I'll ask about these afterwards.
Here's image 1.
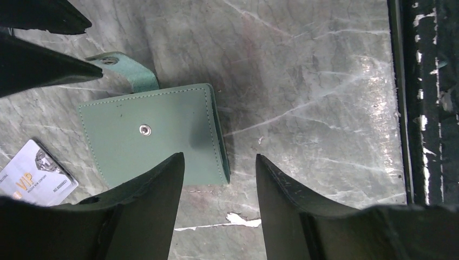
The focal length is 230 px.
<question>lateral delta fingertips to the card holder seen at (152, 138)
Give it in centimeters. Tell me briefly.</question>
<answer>5.0 centimetres left to line up with the card holder seen at (152, 138).</answer>
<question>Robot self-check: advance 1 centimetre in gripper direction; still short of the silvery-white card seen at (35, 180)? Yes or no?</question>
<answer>yes</answer>
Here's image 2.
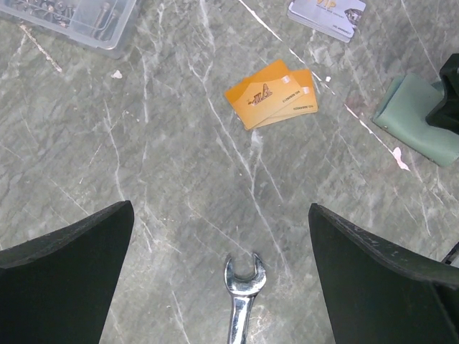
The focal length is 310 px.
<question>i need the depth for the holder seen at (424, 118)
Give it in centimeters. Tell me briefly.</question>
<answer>Looks like 37.1 centimetres.</answer>
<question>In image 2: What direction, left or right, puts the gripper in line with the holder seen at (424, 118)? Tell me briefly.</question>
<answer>Right!</answer>
